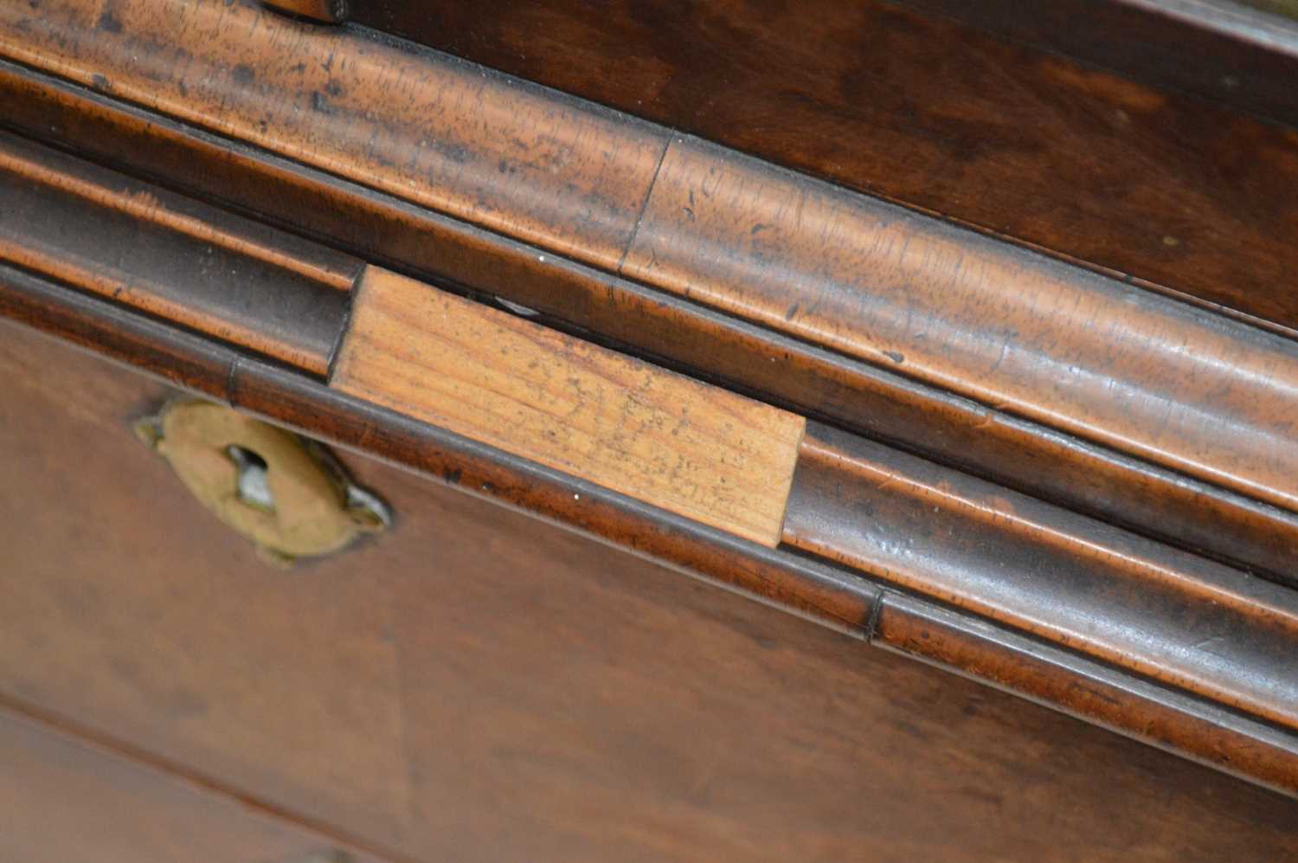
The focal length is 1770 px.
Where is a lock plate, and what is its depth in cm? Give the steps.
Position in the image: (262, 479)
Endpoints: (145, 417), (376, 531)
Size in pixels = √((376 - 145)² + (531 - 417)²) = 258 px
True size ≈ 4.2 cm
Distance = focal length · true size / size in pixels = 1770 · 4.2 / 258 = 28.8 cm
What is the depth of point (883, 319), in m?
0.235
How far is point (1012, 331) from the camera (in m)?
0.234
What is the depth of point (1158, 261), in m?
0.232
